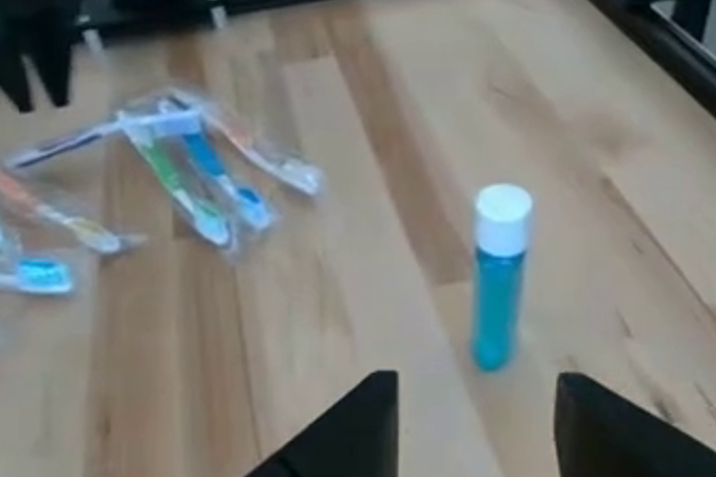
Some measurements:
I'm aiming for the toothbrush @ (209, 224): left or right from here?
left
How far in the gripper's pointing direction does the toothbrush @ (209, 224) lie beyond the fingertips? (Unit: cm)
30.1
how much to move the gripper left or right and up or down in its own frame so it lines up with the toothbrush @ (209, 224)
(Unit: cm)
left 13.1, then down 5.8
